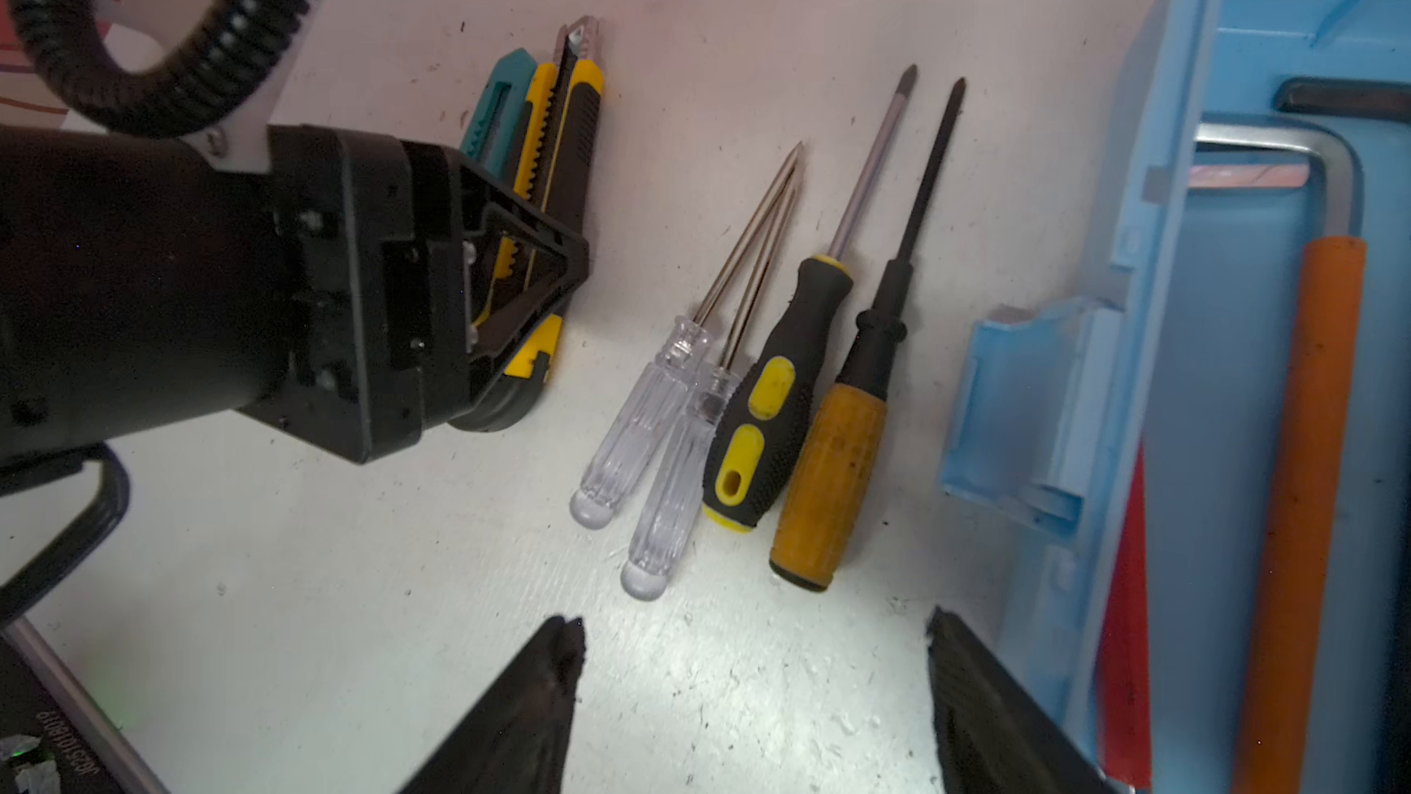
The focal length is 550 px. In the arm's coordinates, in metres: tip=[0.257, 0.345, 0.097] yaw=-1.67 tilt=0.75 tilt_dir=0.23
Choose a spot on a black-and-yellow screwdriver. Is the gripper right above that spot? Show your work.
Black-and-yellow screwdriver: pixel (764, 421)
Going straight down, the gripper lands at: (800, 577)
Offset right in the image ≈ -0.009 m
Offset up in the image ≈ 0.040 m
Image right, in the arm's axes = (cos(yaw), sin(yaw)) = (cos(-1.67), sin(-1.67)) = (-0.099, -0.995)
Image up, in the arm's axes = (-sin(yaw), cos(yaw)) = (0.995, -0.099)
Move = offset right · image right + offset up · image up = -0.009 · (-0.099, -0.995) + 0.040 · (0.995, -0.099) = (0.041, 0.005) m
Goal = tip + move = (0.257, 0.345) + (0.041, 0.005) = (0.298, 0.350) m
Distance to move = √(0.041² + 0.005²) = 0.041 m
Lined up (within 0.02 m)? 0.041 ≥ 0.02, so no
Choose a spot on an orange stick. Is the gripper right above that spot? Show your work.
Orange stick: pixel (1308, 480)
Going straight down, the gripper lands at: (800, 577)
Offset right in the image ≈ 0.127 m
Offset up in the image ≈ 0.024 m
Image right, in the arm's axes = (cos(yaw), sin(yaw)) = (cos(-1.67), sin(-1.67)) = (-0.099, -0.995)
Image up, in the arm's axes = (-sin(yaw), cos(yaw)) = (0.995, -0.099)
Move = offset right · image right + offset up · image up = 0.127 · (-0.099, -0.995) + 0.024 · (0.995, -0.099) = (0.011, -0.129) m
Goal = tip + move = (0.257, 0.345) + (0.011, -0.129) = (0.268, 0.216) m
Distance to move = √(0.011² + (-0.129)²) = 0.129 m
Lined up (within 0.02 m)? 0.129 ≥ 0.02, so no
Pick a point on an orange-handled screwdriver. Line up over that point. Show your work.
Orange-handled screwdriver: pixel (837, 472)
Going straight down, the gripper lands at: (800, 577)
Offset right in the image ≈ 0.011 m
Offset up in the image ≈ 0.026 m
Image right, in the arm's axes = (cos(yaw), sin(yaw)) = (cos(-1.67), sin(-1.67)) = (-0.099, -0.995)
Image up, in the arm's axes = (-sin(yaw), cos(yaw)) = (0.995, -0.099)
Move = offset right · image right + offset up · image up = 0.011 · (-0.099, -0.995) + 0.026 · (0.995, -0.099) = (0.025, -0.014) m
Goal = tip + move = (0.257, 0.345) + (0.025, -0.014) = (0.282, 0.331) m
Distance to move = √(0.025² + (-0.014)²) = 0.029 m
Lined up already (within 0.02 m)? 0.029 ≥ 0.02, so no
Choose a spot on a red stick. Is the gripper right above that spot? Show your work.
Red stick: pixel (1128, 651)
Going straight down, the gripper lands at: (800, 577)
Offset right in the image ≈ 0.082 m
Offset up in the image ≈ -0.016 m
Image right, in the arm's axes = (cos(yaw), sin(yaw)) = (cos(-1.67), sin(-1.67)) = (-0.099, -0.995)
Image up, in the arm's axes = (-sin(yaw), cos(yaw)) = (0.995, -0.099)
Move = offset right · image right + offset up · image up = 0.082 · (-0.099, -0.995) + (-0.016) · (0.995, -0.099) = (-0.024, -0.080) m
Goal = tip + move = (0.257, 0.345) + (-0.024, -0.080) = (0.233, 0.265) m
Distance to move = √((-0.024)² + (-0.080)²) = 0.084 m
Lined up (within 0.02 m)? 0.084 ≥ 0.02, so no
